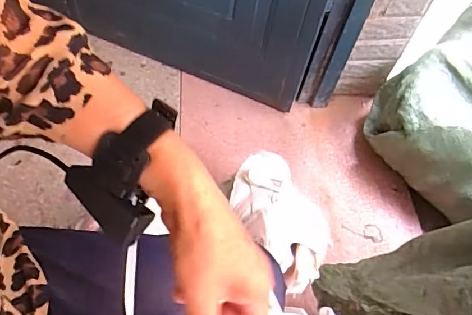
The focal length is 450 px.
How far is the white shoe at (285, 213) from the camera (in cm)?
73.0
